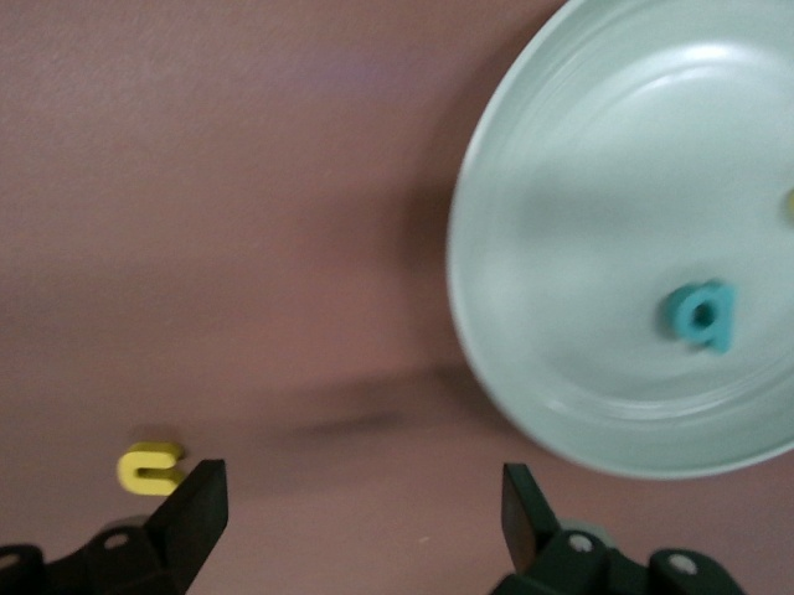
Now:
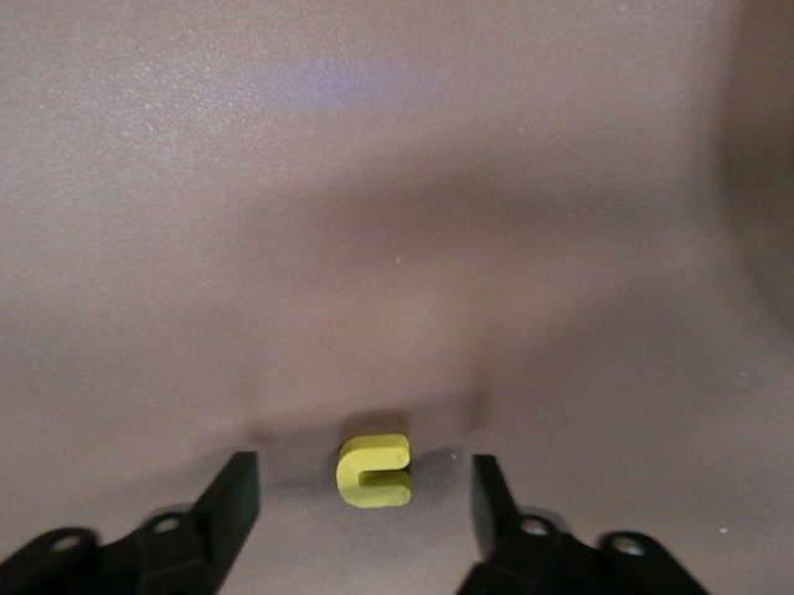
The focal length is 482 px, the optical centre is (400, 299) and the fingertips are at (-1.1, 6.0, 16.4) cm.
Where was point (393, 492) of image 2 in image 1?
[162, 484]
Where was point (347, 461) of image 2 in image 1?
[127, 459]
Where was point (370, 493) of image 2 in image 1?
[143, 483]
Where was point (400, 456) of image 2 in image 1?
[167, 460]
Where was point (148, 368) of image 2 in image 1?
out of view
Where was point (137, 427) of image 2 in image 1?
out of view
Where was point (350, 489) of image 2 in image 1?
[127, 478]
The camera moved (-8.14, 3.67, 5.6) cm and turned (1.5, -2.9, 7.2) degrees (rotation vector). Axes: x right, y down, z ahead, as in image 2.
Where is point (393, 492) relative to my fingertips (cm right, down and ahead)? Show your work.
In image 1: (162, 484)
Lens distortion: small
Without the rotation = (162, 484) rotated by (-1.5, 2.9, -7.2) degrees = (214, 521)
Parallax in x = 214 - 393 = -179 px
Pixels from centre = 214 - 400 = -186 px
Depth = (focal length * move right - pixels from centre * move ahead) / parallax = (482 * (-8.14) - (-186) * 5.6) / (-179) = (-3923.48 - (-1041.6)) / (-179) = -2881.88 / (-179) = 16.1 cm
Right of the camera = (x - centre x) * depth / focal length = (393 - 400) * 16.1 / 482 = -0.2 cm
Down from the camera = (y - centre y) * depth / focal length = (492 - 299) * 16.1 / 482 = 6.4 cm
From the fingertips = (right, down, depth) - fingertips = (-0.2, 6.4, 16.1) - (-1.1, 6.0, 16.4) = (0.9, 0.4, -0.3) cm
Between the fingers? yes
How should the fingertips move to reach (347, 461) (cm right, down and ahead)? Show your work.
In image 1: (127, 459)
Lens distortion: small
Without the rotation = (127, 459) rotated by (-1.5, 2.9, -7.2) degrees = (178, 500)
Parallax in x = 178 - 347 = -169 px
Pixels from centre = 178 - 400 = -222 px
Depth = (focal length * move right - pixels from centre * move ahead) / parallax = (482 * (-8.14) - (-222) * 5.6) / (-169) = (-3923.48 - (-1243.2)) / (-169) = -2680.28 / (-169) = 15.9 cm
Right of the camera = (x - centre x) * depth / focal length = (347 - 400) * 15.9 / 482 = -1.7 cm
Down from the camera = (y - centre y) * depth / focal length = (461 - 299) * 15.9 / 482 = 5.3 cm
From the fingertips = (right, down, depth) - fingertips = (-1.7, 5.3, 15.9) - (-1.1, 6.0, 16.4) = (-0.6, -0.7, -0.5) cm
Between the fingers? yes
